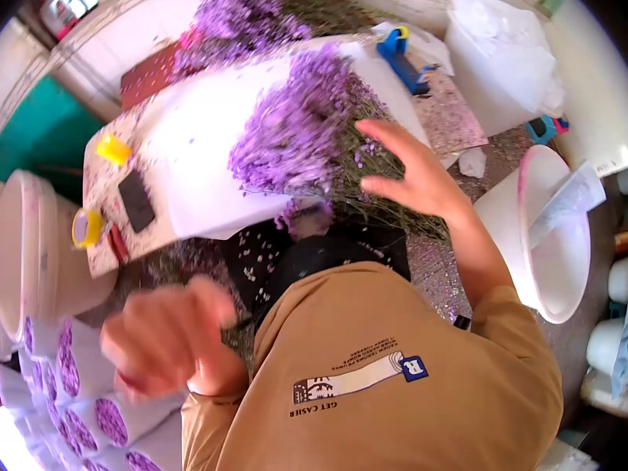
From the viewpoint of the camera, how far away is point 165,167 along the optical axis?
489 mm

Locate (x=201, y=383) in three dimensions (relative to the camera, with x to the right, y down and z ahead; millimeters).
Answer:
(-153, 203, 261)

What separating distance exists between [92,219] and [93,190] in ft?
0.359

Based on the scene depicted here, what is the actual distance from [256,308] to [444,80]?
86.4 centimetres

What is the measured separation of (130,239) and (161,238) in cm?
10.6

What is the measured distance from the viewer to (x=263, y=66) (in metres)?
0.537

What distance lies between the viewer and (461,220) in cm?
26.0

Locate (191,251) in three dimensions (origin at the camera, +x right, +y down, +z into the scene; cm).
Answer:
(-55.7, 7.1, 100.2)

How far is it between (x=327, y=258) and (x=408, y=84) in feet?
1.722

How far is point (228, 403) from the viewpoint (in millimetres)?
252

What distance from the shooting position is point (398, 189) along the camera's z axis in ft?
0.916

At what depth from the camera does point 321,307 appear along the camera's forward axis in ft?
1.170

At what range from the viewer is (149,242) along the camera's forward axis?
47.3 cm

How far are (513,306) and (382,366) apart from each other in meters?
0.213

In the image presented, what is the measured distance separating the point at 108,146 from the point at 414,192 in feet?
2.208

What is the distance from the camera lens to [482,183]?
1.249 m

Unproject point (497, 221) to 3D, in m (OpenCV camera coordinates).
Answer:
(0.804, -0.068, 0.831)

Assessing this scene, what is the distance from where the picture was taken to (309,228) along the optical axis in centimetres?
67.4
